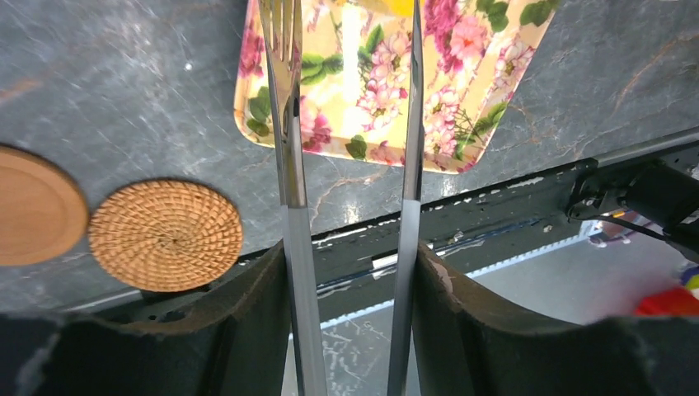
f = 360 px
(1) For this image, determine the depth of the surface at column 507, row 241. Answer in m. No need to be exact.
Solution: 0.42 metres
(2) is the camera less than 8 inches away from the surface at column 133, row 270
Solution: no
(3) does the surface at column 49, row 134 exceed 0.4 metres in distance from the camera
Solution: no
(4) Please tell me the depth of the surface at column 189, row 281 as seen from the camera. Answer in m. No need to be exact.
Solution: 0.30 metres
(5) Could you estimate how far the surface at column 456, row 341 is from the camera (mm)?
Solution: 72 millimetres
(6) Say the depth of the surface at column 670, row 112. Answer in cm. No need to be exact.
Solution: 40 centimetres
